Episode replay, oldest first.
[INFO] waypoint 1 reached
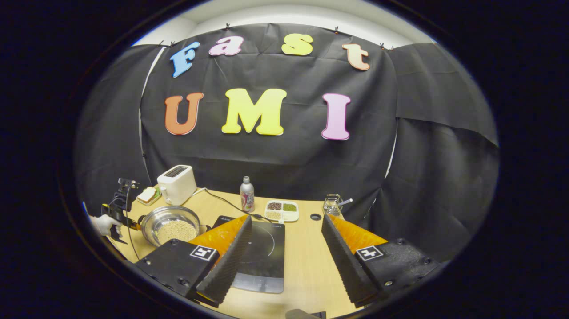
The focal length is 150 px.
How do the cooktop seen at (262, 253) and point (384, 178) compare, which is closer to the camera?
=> the cooktop seen at (262, 253)
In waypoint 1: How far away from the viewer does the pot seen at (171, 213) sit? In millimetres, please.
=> 414 mm
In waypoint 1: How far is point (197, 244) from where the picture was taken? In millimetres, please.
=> 74 mm
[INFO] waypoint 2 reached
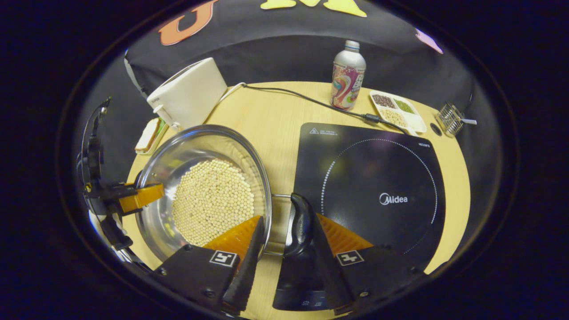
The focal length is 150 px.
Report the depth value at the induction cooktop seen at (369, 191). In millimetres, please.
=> 167 mm
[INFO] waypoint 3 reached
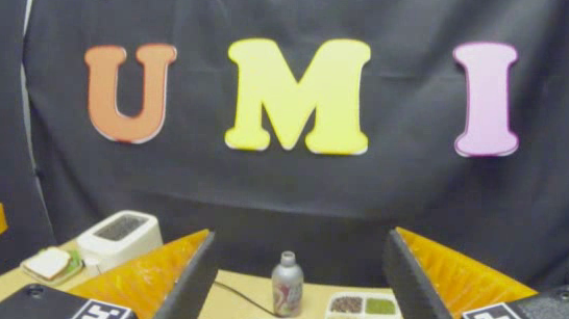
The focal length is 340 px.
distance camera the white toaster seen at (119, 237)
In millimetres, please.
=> 676 mm
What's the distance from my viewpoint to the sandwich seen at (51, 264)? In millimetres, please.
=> 664 mm
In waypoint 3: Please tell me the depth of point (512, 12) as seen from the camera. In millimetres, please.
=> 598 mm
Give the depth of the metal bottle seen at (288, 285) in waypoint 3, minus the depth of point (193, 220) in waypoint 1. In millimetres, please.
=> 176 mm
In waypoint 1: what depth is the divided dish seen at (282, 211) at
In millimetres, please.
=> 627 mm
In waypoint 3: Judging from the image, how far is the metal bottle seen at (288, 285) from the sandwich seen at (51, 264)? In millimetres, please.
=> 601 mm
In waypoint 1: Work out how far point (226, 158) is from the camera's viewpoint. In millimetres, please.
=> 776 mm
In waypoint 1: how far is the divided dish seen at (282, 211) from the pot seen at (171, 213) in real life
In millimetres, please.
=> 507 mm
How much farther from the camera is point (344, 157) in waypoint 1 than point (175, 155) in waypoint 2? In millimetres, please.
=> 565 mm
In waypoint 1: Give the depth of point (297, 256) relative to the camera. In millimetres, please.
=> 383 mm
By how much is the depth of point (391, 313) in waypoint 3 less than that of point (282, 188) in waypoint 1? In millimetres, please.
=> 203 mm
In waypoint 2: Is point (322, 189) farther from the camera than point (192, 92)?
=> no
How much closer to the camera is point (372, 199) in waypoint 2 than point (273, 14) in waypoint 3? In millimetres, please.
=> 601 mm
